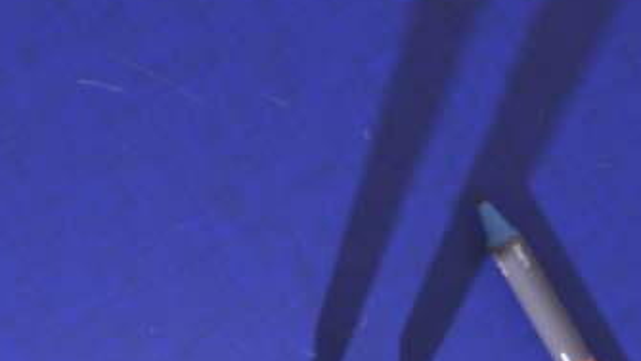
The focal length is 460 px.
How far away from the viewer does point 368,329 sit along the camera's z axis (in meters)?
0.148

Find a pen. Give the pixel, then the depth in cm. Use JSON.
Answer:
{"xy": [565, 344], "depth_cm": 13.3}

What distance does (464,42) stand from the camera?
0.151m

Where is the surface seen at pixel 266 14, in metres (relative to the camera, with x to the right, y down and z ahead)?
(-0.016, -0.052, 0.155)

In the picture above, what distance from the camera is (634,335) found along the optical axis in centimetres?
14.2

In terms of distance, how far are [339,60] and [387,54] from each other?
0.051ft

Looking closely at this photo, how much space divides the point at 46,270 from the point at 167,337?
4.5 centimetres

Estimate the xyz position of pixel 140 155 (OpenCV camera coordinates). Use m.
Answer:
(-0.057, -0.007, 0.156)

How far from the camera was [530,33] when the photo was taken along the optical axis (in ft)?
0.490

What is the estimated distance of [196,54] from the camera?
0.513ft

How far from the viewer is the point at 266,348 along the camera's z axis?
150 millimetres

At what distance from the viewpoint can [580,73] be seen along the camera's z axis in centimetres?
14.8

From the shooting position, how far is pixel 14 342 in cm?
15.5
